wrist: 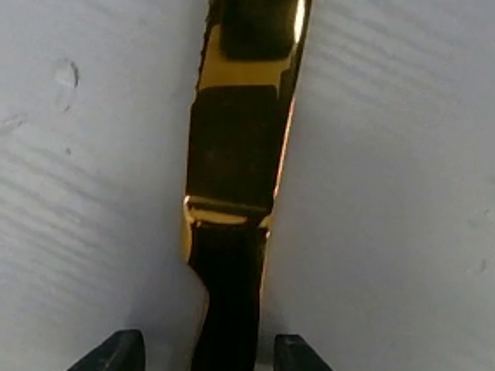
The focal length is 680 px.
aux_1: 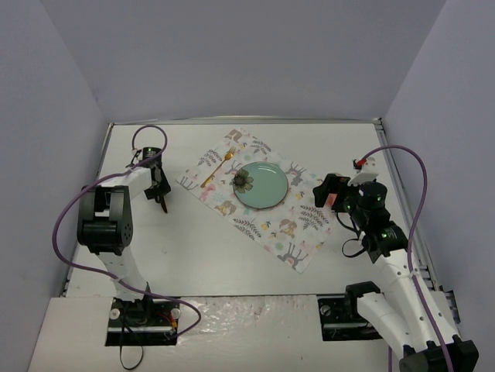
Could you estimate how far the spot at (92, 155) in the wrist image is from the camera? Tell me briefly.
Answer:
Estimated at 13.4 cm.
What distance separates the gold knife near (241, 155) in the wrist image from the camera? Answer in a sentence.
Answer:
The gold knife near (241, 155) in the wrist image sits about 13.3 cm away.
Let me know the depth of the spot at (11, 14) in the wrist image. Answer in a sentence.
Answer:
The depth is 12.8 cm.
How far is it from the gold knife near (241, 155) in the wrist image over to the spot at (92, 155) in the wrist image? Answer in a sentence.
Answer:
That's roughly 2.9 cm.
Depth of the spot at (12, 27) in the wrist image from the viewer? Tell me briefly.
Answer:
12.8 cm from the camera.
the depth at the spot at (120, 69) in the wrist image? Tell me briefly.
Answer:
Roughly 13.0 cm.
